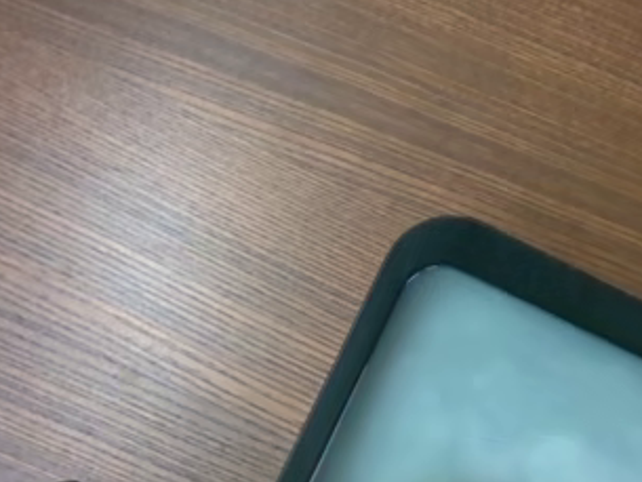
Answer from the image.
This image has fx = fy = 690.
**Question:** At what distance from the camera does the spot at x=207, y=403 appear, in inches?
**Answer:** Close to 10.5in.

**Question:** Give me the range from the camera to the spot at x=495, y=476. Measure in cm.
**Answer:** It's about 24.8cm away.

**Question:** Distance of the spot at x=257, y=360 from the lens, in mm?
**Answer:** It's 271mm away.

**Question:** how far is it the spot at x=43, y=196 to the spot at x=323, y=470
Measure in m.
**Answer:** The distance is about 0.156m.

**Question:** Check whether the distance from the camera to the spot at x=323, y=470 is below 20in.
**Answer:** yep

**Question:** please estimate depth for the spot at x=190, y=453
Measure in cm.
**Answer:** The depth is 26.2cm.

